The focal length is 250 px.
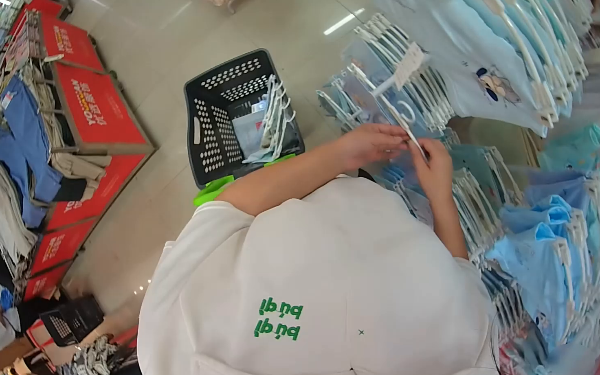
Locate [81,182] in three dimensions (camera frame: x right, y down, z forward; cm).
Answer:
(-98.0, -2.2, 80.9)

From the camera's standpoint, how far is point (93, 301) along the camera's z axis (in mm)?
1874

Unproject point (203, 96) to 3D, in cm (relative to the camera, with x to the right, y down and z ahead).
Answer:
(-42.5, -41.2, 100.9)

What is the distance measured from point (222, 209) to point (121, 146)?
1.177 metres

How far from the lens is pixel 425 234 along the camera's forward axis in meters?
0.235

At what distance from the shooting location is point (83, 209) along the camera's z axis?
116.9 cm

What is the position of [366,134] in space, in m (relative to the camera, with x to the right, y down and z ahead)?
(0.112, -0.087, 0.401)

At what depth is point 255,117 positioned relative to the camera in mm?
1386

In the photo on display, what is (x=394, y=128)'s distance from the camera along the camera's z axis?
42.7cm

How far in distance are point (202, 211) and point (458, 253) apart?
1.413ft

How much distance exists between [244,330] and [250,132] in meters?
1.301

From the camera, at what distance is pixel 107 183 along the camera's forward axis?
1226 mm

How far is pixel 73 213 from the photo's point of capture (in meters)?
1.120

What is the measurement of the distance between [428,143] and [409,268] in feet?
0.890

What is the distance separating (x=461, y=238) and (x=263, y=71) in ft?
3.426

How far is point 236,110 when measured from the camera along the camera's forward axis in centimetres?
133.4

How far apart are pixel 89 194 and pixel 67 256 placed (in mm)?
1401

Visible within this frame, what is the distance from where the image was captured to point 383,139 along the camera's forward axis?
393mm
